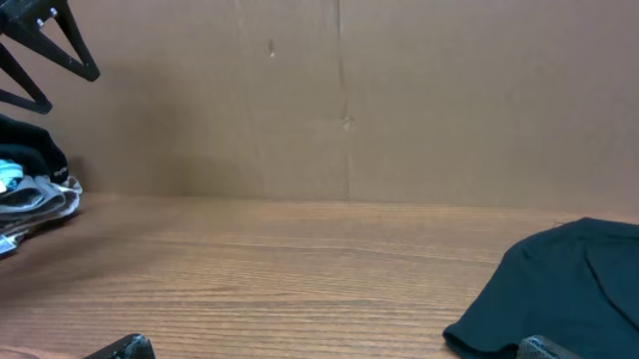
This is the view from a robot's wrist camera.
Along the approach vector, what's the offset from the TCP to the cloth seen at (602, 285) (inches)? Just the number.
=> 10.2
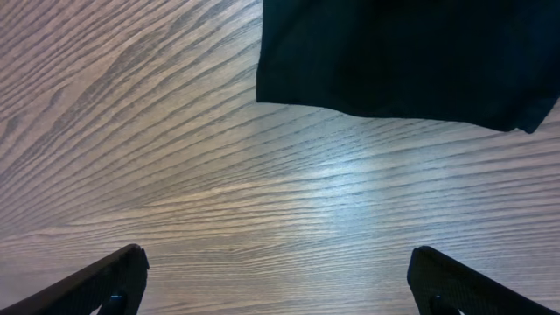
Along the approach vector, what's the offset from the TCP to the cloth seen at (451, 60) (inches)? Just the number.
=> 2.8
